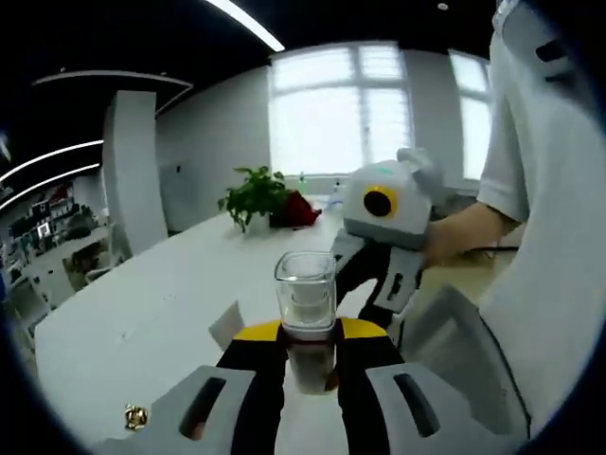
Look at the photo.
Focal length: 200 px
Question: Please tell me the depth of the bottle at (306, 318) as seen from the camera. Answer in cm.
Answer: From where the picture was taken, the bottle at (306, 318) is about 9.1 cm away.

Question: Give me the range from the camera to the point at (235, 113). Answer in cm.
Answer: The range from the camera to the point at (235, 113) is 237.9 cm.

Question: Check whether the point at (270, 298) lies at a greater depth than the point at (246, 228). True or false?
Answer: false

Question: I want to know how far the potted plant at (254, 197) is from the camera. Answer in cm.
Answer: The potted plant at (254, 197) appears at a camera distance of 93.1 cm.

